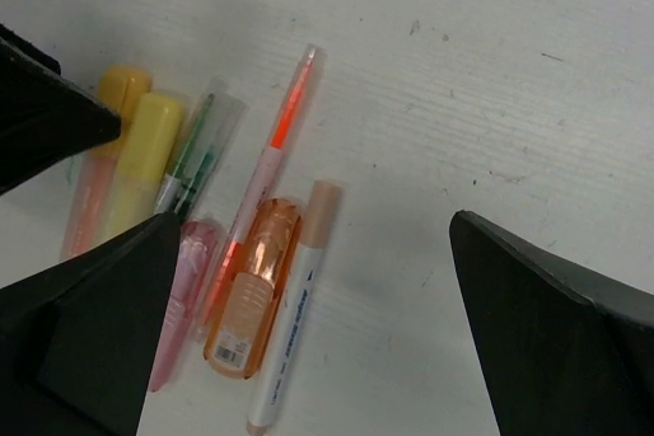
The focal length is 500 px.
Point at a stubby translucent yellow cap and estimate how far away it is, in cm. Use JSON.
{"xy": [159, 115], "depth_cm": 23.8}
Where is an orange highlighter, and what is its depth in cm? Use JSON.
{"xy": [238, 340], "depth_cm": 22.9}
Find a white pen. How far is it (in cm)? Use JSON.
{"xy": [323, 204], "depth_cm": 23.5}
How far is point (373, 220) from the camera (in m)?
0.23
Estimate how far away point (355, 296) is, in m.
0.23
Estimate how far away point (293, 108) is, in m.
0.24
